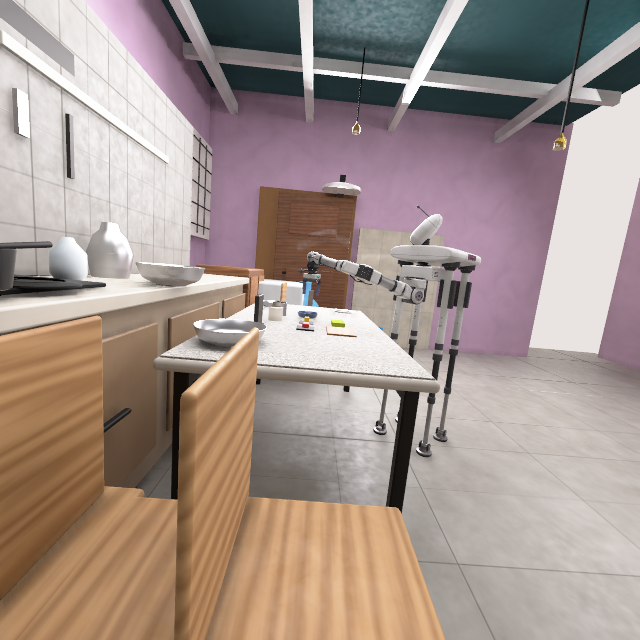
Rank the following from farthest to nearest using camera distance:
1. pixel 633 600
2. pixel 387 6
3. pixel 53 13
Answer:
pixel 387 6 > pixel 53 13 > pixel 633 600

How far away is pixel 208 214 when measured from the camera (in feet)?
15.382

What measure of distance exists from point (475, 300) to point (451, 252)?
377.3 cm

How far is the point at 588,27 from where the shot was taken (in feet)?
9.641

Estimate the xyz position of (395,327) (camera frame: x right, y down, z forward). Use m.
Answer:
(0.509, 0.051, 2.138)

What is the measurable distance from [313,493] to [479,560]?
753 millimetres

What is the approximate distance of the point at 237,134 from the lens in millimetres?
4654

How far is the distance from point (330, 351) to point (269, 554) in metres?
0.774

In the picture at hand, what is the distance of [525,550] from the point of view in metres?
1.364

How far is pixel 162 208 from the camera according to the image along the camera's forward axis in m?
2.606

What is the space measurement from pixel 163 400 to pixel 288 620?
132.4 cm

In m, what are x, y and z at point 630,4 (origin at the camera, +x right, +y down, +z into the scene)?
(2.617, -2.659, 2.670)

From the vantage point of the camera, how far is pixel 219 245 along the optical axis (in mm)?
4898

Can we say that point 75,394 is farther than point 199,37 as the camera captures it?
No

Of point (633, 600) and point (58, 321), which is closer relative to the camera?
point (58, 321)

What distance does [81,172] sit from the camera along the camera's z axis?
170.1cm

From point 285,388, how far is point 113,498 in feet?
7.007

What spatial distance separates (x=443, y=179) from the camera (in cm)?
479.5

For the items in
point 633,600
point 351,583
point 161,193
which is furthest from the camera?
point 161,193

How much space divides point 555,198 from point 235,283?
16.661 ft

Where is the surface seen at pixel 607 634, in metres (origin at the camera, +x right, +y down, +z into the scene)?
(0.957, 1.047, 1.055)

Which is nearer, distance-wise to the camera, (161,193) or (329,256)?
(161,193)

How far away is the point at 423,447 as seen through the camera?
6.718 feet
